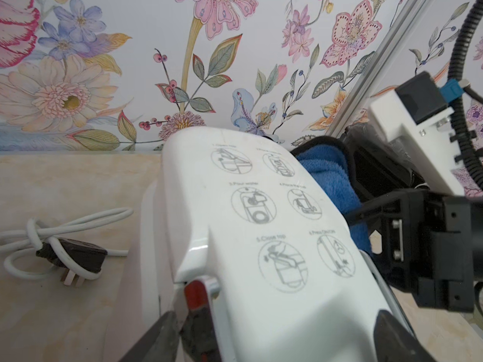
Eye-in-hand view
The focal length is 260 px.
| the blue cloth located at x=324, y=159 from gripper fingertips (inches) | 6.2 |
